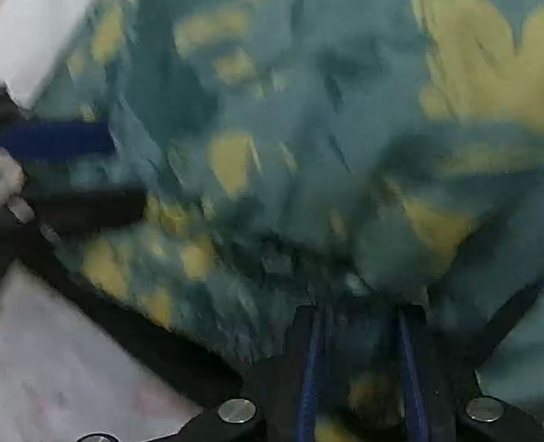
### Am I right that pixel (351,425) is closer to the camera than pixel (316,352), or not? Answer yes or no.
no

### How far away from the viewer does pixel (385,437) sit? Tell me briefly.
Approximately 4.5in.

### How far does the camera sit from pixel (244,36)? Tell me briefly.
It's about 5.6in away.

